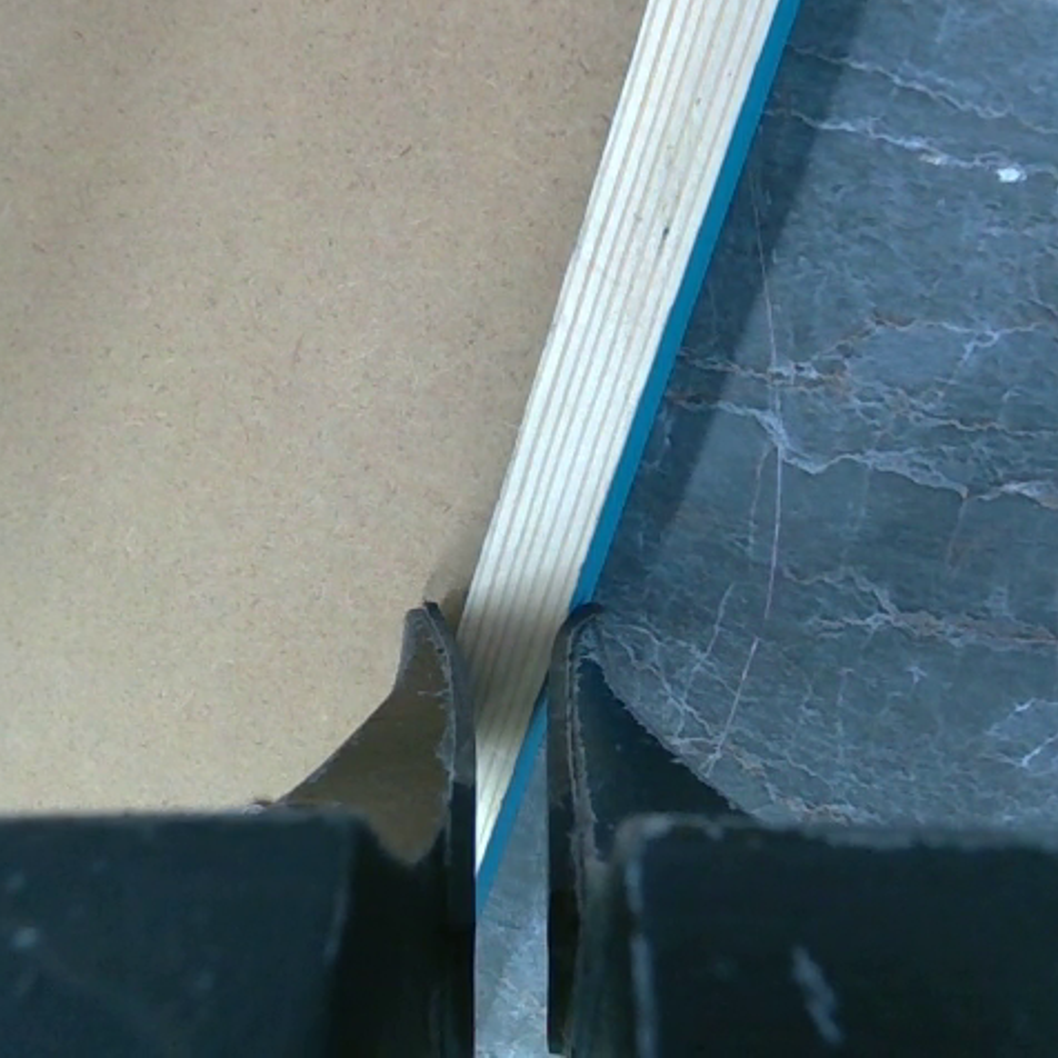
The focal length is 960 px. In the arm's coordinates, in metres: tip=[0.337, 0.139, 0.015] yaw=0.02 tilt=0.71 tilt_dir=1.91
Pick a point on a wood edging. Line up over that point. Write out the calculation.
Wood edging: pixel (614, 370)
Going straight down, the gripper lands at: (530, 622)
Error right in the picture ≈ 0.017 m
Error up in the picture ≈ 0.042 m
Picture right, in the arm's axes = (cos(yaw), sin(yaw)) = (cos(0.02), sin(0.02)) = (1.000, 0.020)
Picture up, in the arm's axes = (-sin(yaw), cos(yaw)) = (-0.020, 1.000)
Move = error right × picture right + error up × picture up = 0.017 × (1.000, 0.020) + 0.042 × (-0.020, 1.000) = (0.016, 0.042) m
Goal = tip + move = (0.337, 0.139) + (0.016, 0.042) = (0.353, 0.181) m
Length of the move = √(0.016² + 0.042²) = 0.045 m
Lined up before moving (within 0.02 m)? 0.045 ≥ 0.02, so no
